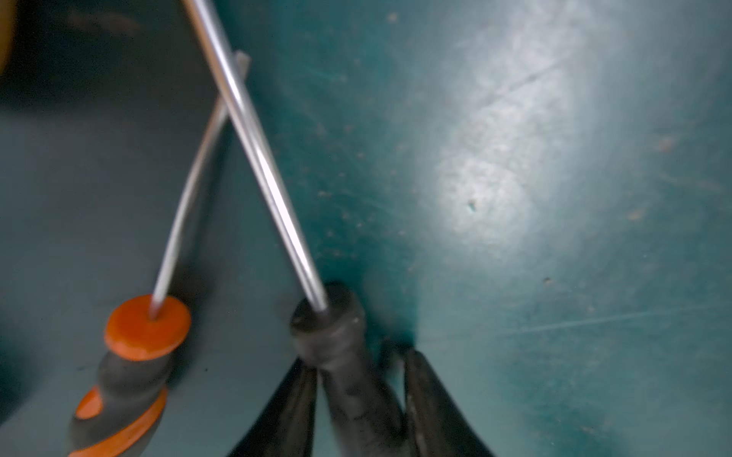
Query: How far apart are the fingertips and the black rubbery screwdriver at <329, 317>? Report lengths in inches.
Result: Around 1.5in
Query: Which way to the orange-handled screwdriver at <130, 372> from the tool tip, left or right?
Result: Left
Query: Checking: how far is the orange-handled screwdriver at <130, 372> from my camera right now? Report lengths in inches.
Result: Around 2.9in
